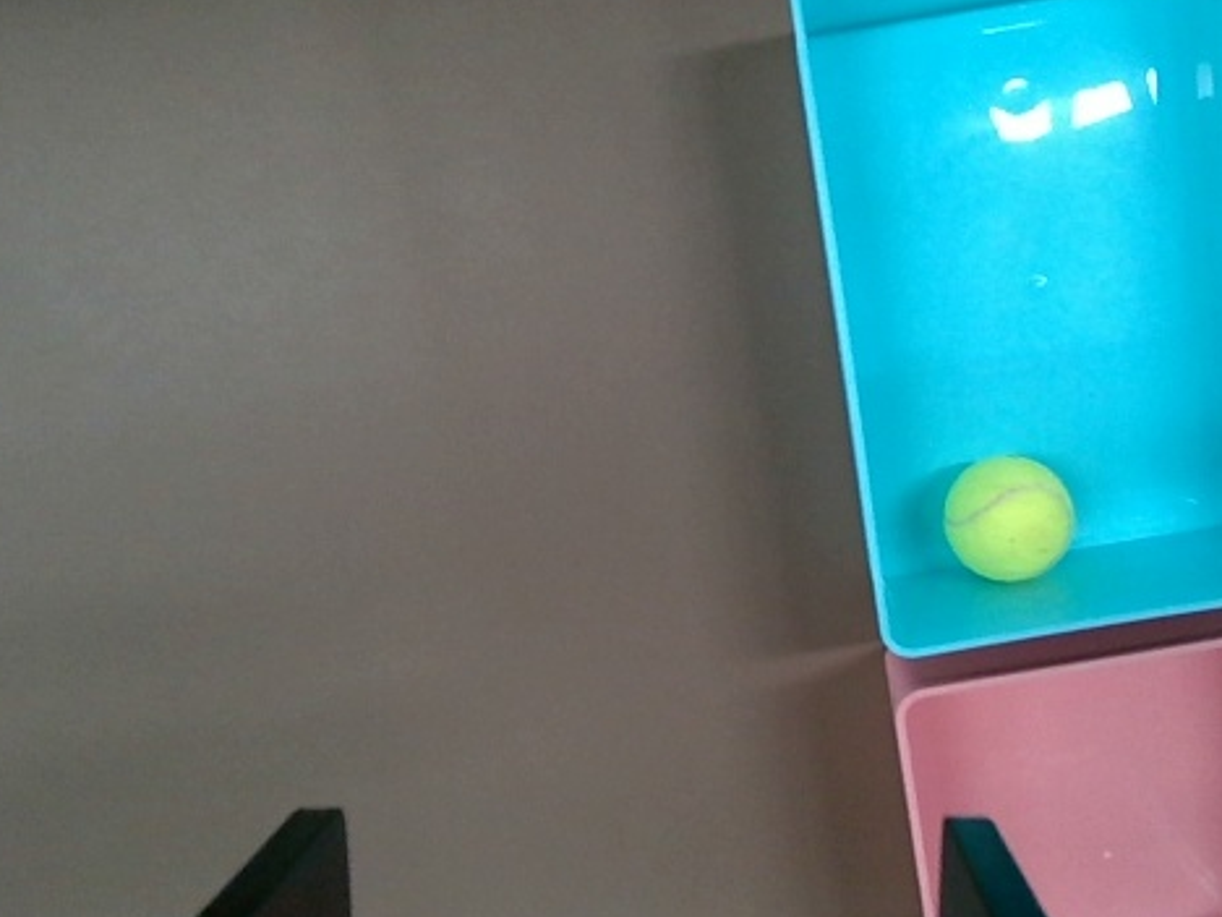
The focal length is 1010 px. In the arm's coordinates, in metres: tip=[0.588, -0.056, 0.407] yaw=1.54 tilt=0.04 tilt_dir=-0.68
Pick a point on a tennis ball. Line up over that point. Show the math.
Tennis ball: pixel (1006, 505)
Spot straight below the gripper: (708, 473)
Offset right in the picture ≈ 0.153 m
Offset up in the picture ≈ -0.011 m
Picture right, in the arm's axes = (cos(yaw), sin(yaw)) = (cos(1.54), sin(1.54)) = (0.031, 1.000)
Picture up, in the arm's axes = (-sin(yaw), cos(yaw)) = (-1.000, 0.031)
Move = offset right × picture right + offset up × picture up = 0.153 × (0.031, 1.000) + (-0.011) × (-1.000, 0.031) = (0.016, 0.153) m
Goal = tip + move = (0.588, -0.056) + (0.016, 0.153) = (0.604, 0.097) m
Length of the move = √(0.016² + 0.153²) = 0.154 m
Lined up to begin with (within 0.02 m)? 0.154 ≥ 0.02, so no
